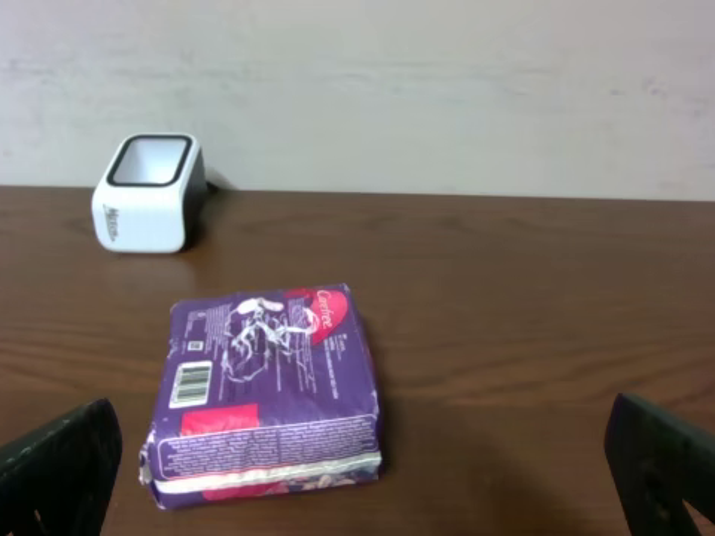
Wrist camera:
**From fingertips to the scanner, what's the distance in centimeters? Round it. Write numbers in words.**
forty-one centimetres

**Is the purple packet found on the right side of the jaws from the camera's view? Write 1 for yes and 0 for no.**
0

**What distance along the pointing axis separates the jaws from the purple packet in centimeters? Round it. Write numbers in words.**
twelve centimetres

